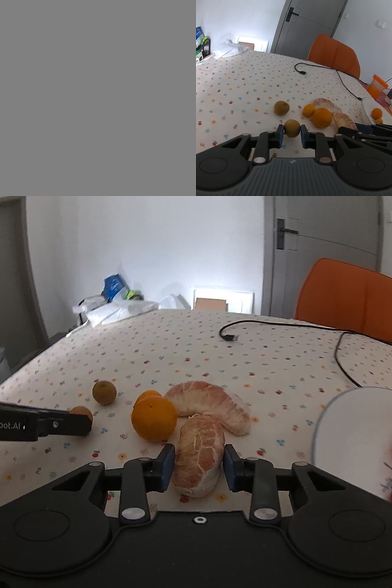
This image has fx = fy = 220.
depth reading for the longer pomelo segment located at [209, 406] ... 20.2 centimeters
the white plate located at [353, 437] camera distance ... 15.4 centimeters
larger camera distance pixel [202, 223] or the large orange located at [154, 418] ... pixel [202, 223]
